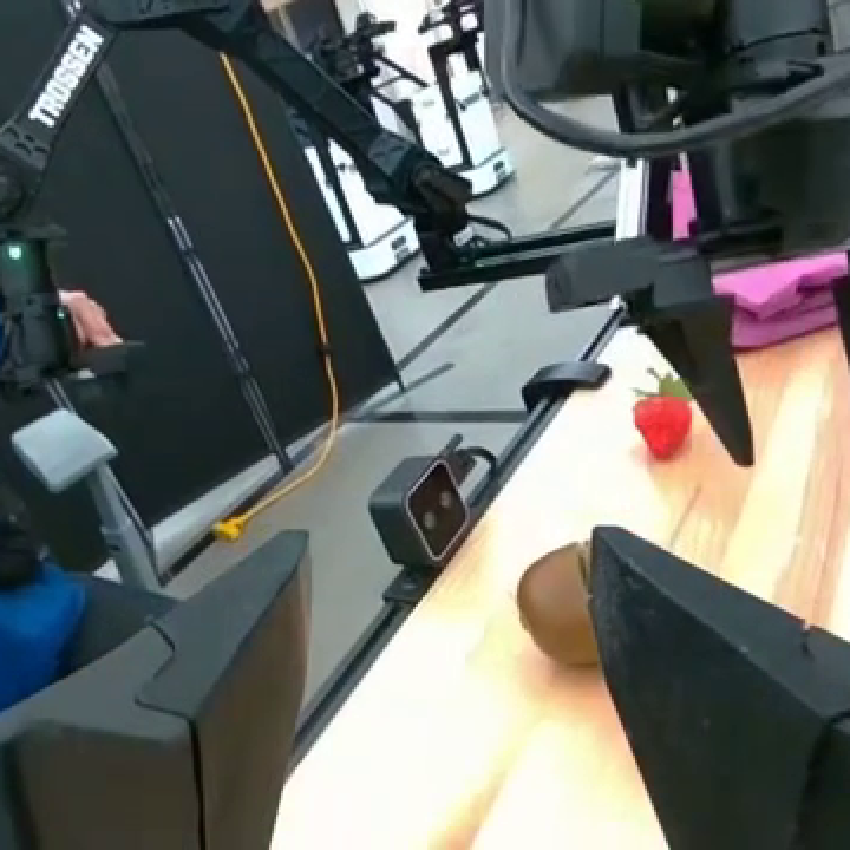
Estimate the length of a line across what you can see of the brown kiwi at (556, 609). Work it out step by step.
Physical size ≈ 4.5 cm
Endpoints: (550, 553), (562, 663)
Apparent size = √((562 - 550)² + (663 - 553)²) = 111 px
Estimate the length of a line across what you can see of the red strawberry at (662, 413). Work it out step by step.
Physical size ≈ 4.9 cm
Endpoints: (662, 376), (662, 459)
Apparent size = 459 - 376 = 83 px
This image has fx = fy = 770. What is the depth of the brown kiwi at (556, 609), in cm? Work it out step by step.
Distance from the camera = focal length · physical size / apparent size = 770 · 4.5 / 111 = 31.2 cm
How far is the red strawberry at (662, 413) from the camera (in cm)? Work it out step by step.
Distance from the camera = focal length · physical size / apparent size = 770 · 4.9 / 83 = 45.5 cm
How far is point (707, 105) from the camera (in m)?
0.289
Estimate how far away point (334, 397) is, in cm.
277.8
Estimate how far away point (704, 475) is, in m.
0.406
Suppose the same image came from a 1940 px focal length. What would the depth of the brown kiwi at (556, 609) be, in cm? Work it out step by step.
Distance from the camera = focal length · physical size / apparent size = 1940 · 4.5 / 111 = 78.6 cm
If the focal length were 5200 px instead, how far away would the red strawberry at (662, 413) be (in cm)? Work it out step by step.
Distance from the camera = focal length · physical size / apparent size = 5200 · 4.9 / 83 = 307.0 cm
